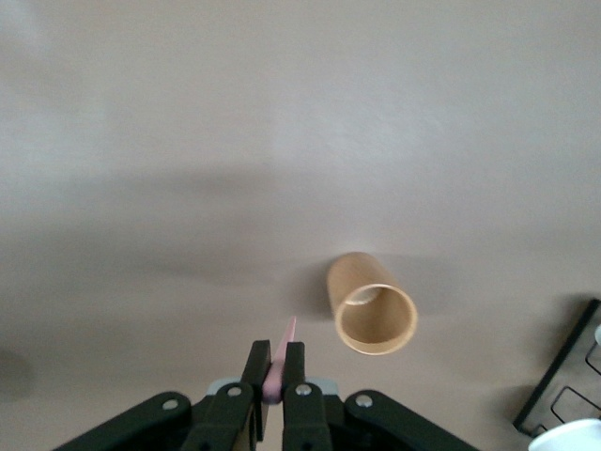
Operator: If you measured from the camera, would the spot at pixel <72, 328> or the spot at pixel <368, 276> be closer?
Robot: the spot at pixel <368, 276>
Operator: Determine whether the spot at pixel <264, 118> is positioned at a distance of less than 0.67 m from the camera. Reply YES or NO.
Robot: YES
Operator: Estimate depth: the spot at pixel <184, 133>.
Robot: 0.450 m
